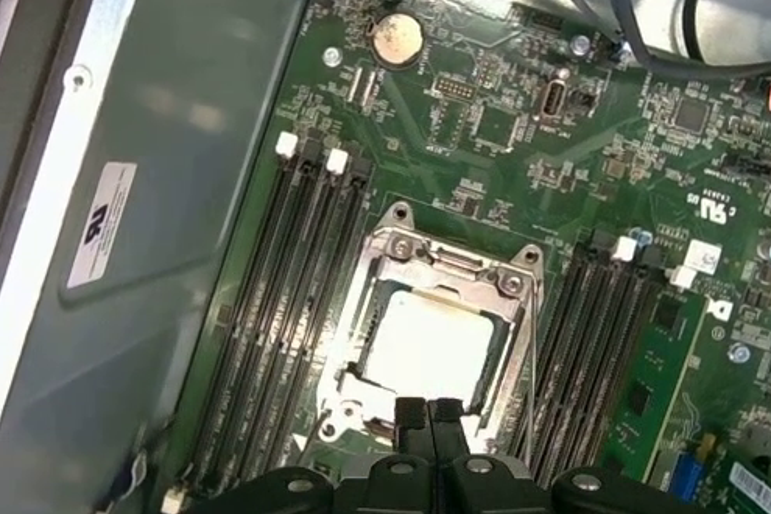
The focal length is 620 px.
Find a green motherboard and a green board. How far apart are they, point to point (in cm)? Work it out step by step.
Green motherboard: at (673, 220), depth: about 25.0 cm
Green board: at (639, 153), depth: about 25.0 cm
Difference across the image: about 3.1 cm
Depth difference = 25.0 - 25.0 = 0.0 cm
Total distance = sqrt(difference across the image^2 + depth difference^2) = sqrt(3.1^2 + 0.0^2) = 3.1 cm
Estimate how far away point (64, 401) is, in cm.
15.5
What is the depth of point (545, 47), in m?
0.251
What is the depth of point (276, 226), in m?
0.252
